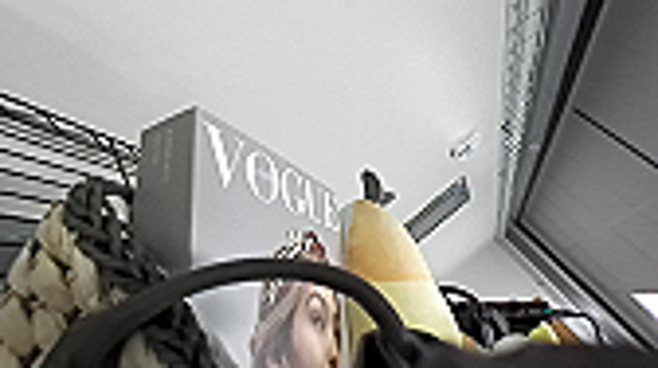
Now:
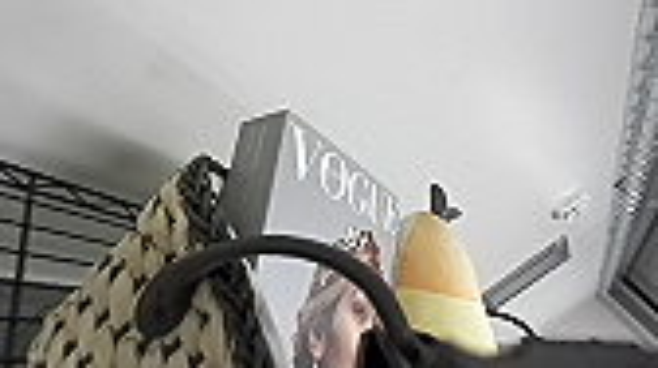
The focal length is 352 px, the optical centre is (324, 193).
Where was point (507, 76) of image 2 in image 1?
out of view
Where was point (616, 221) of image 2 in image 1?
[505, 161]
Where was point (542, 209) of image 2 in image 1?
[442, 147]
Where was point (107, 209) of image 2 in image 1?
out of view
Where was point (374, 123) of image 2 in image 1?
[269, 35]
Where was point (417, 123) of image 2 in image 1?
[314, 41]
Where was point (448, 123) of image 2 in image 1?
[345, 45]
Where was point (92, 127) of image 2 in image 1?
out of view
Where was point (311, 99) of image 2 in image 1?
out of view
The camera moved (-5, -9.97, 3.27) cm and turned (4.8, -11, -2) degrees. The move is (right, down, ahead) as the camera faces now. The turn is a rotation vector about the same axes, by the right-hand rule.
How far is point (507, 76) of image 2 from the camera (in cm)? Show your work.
In image 1: out of view, so can't triangulate
Depth by eye ~ 63.4 cm
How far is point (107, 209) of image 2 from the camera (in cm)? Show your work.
In image 1: out of view, so can't triangulate
Depth by eye ~ 46.0 cm
